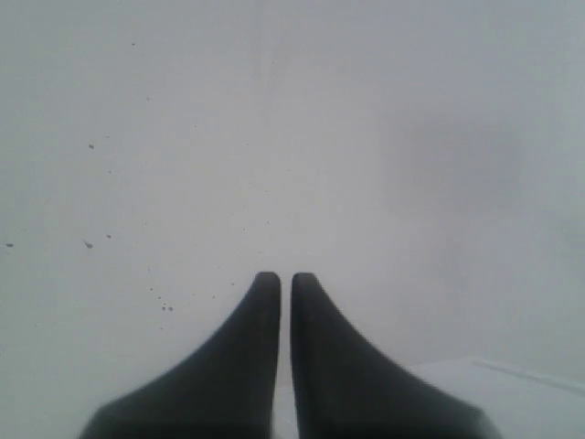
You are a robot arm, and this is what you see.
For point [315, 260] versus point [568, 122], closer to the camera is point [315, 260].
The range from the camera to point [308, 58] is 58 centimetres.
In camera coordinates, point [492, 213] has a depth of 67 centimetres.
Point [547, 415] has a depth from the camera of 43 centimetres.
